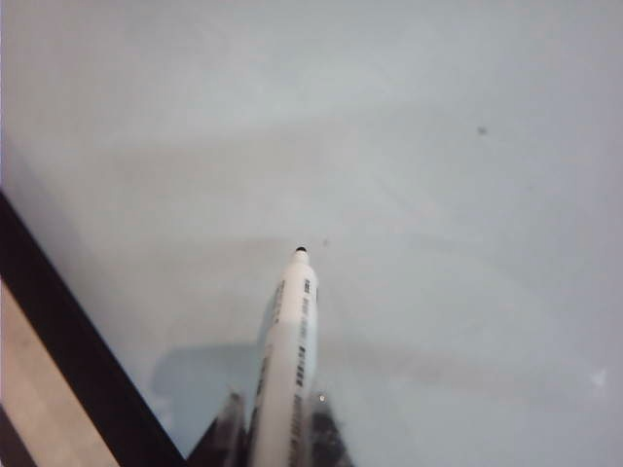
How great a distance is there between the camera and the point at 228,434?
8.5 cm
